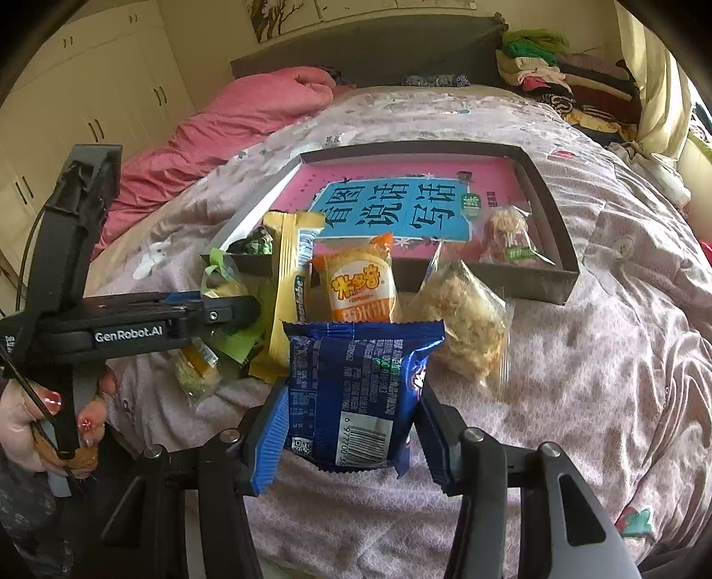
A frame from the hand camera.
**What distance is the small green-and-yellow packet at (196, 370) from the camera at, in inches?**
around 6.3 in

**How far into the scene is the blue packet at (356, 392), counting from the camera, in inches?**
around 4.0 in

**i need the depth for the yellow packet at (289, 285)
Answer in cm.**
around 15.2 cm

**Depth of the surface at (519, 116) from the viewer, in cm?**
around 50.0 cm

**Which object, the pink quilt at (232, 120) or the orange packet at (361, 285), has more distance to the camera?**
the pink quilt

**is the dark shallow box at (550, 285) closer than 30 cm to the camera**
yes

